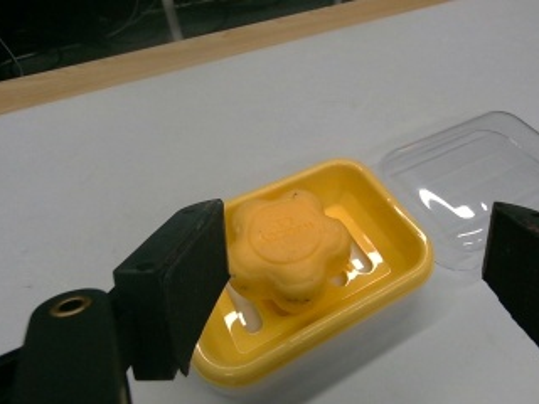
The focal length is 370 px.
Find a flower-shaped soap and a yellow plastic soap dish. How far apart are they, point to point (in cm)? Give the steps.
Flower-shaped soap: at (288, 248), depth ≈ 17.5 cm
Yellow plastic soap dish: at (256, 335), depth ≈ 18.8 cm
Difference across the image ≈ 5.0 cm
Depth difference = 18.8 − 17.5 = 1.3 cm
Distance = √(difference across the image² + depth difference²) = √(5.0² + 1.3²) = 5.2 cm
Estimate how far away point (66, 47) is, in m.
1.452
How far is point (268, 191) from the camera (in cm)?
21.0
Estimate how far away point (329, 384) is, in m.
0.181
